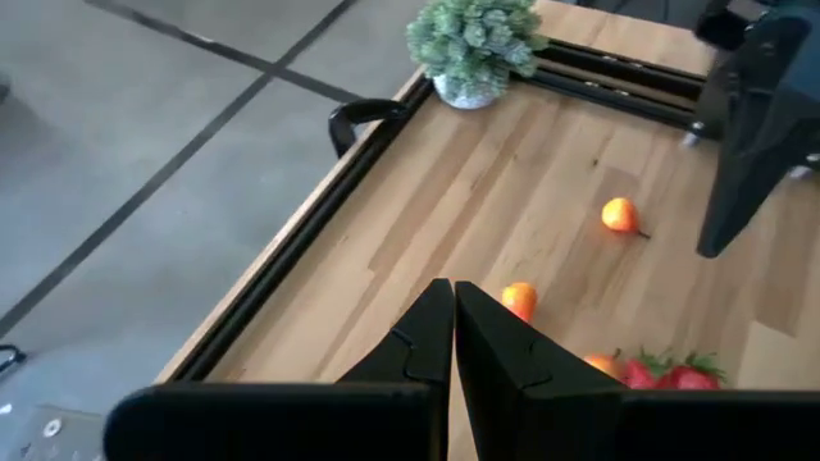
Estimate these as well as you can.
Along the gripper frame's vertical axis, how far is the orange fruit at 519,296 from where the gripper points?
Down 12.5 cm
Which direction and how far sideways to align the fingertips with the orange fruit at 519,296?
Right 8.5 cm
